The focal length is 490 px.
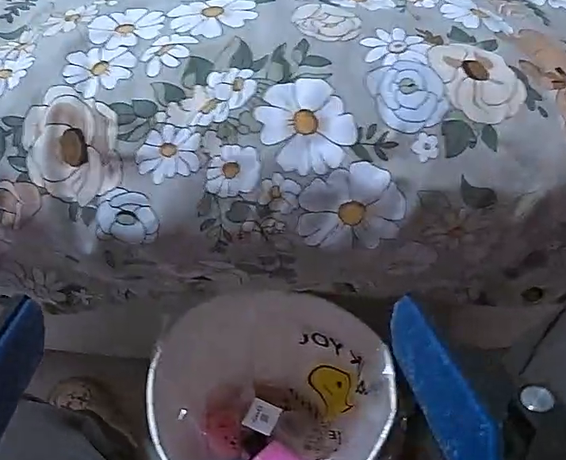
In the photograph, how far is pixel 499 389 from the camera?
0.083 metres

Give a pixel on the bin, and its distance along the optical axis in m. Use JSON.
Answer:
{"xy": [171, 455], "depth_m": 0.413}

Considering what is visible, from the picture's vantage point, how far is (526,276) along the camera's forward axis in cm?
48.7

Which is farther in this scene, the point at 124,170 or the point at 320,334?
the point at 320,334

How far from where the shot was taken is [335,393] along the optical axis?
592 millimetres

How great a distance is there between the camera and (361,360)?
1.730 feet

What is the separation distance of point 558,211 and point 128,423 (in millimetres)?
650

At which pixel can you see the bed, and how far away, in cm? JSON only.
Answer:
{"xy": [191, 67], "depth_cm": 36.7}

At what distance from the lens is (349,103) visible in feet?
1.175

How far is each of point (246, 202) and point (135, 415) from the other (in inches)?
20.04

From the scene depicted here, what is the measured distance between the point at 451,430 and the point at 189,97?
320 mm

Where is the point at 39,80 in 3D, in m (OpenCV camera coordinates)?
(-0.200, -0.121, 0.351)

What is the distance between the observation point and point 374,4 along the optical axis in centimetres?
43.6

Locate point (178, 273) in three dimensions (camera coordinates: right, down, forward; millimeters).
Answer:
(-88, 38, 408)

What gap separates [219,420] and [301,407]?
0.118 metres

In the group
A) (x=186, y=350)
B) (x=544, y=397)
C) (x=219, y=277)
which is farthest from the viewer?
(x=186, y=350)

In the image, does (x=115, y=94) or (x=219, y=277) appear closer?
(x=115, y=94)

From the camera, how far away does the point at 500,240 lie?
39.4 centimetres

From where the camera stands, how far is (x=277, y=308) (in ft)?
1.760
